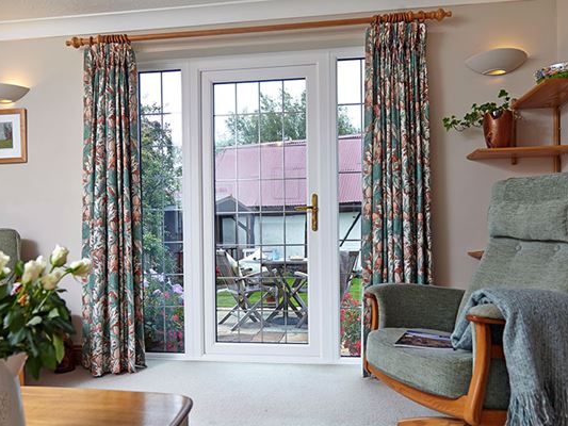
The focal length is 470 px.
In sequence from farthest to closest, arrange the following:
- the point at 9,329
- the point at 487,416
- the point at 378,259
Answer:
the point at 378,259 > the point at 487,416 > the point at 9,329

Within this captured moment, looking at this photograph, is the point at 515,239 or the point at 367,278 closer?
the point at 515,239

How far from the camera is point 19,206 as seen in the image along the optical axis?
10.5 ft

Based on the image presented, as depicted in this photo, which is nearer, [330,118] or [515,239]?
[515,239]

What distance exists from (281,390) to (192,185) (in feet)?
4.67

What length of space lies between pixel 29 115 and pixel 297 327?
231 cm

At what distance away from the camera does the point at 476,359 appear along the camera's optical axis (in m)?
1.57

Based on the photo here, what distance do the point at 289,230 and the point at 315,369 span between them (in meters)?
0.89

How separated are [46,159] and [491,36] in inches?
116

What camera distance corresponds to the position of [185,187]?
3.19 m

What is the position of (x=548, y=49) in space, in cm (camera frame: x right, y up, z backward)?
(153, 94, -275)

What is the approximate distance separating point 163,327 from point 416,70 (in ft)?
7.68

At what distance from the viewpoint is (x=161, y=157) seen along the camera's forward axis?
324cm

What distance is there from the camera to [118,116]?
294 centimetres

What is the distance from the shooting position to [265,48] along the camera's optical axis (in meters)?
3.02

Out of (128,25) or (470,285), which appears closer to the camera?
(470,285)

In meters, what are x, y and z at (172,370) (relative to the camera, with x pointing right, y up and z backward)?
(-0.71, -1.00, -2.99)

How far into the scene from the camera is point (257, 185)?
315cm

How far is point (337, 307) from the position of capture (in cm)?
306

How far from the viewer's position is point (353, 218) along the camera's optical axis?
121 inches

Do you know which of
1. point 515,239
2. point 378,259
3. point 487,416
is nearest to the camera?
point 487,416

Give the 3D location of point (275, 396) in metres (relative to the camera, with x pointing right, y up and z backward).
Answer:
(-0.05, -0.99, -2.53)

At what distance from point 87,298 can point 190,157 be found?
1.12 m
